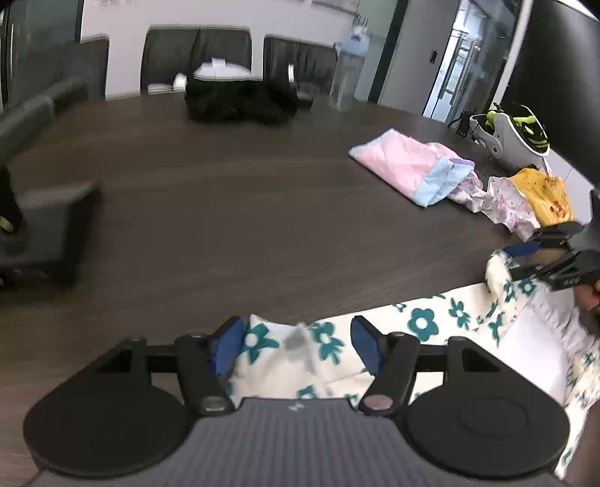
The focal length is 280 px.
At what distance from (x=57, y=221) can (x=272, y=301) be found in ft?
0.60

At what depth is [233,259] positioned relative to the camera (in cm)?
23.4

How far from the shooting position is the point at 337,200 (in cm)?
33.8

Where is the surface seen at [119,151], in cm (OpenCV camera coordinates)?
(-26.3, -15.2, 33.5)

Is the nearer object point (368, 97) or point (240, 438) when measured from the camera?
point (240, 438)

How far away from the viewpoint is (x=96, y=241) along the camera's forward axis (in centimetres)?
21.2

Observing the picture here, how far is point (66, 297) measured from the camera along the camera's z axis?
6.47 inches

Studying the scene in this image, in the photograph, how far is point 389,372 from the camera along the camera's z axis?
0.07 metres

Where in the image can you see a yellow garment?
(543, 191)

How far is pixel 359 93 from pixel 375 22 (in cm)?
95.9

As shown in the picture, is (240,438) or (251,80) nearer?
(240,438)

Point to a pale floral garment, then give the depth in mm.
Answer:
(502,202), 401 mm

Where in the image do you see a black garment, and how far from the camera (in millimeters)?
(240, 97), 481 millimeters

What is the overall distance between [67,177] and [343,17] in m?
3.11

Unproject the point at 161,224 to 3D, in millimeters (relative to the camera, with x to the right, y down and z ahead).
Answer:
(-131, -28, 245)

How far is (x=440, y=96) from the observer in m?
1.76

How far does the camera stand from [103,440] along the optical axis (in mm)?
39

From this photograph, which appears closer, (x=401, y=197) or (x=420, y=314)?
(x=420, y=314)

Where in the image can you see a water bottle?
[348,67]

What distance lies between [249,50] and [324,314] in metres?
1.24

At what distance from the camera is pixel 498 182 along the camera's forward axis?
0.40 meters
